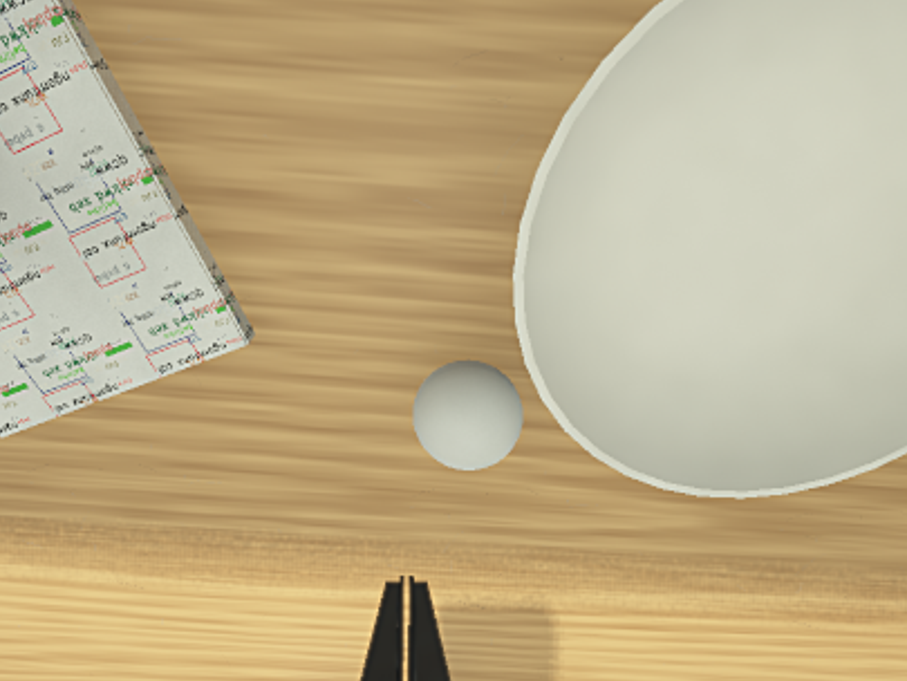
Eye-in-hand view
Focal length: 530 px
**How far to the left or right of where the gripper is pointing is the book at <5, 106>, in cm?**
13.3 left

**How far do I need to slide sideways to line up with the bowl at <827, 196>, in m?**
0.149 right

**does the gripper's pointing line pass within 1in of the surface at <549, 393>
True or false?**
False.

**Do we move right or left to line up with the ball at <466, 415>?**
right

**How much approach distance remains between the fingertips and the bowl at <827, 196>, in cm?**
11.5

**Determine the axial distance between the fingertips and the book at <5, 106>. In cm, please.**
10.8

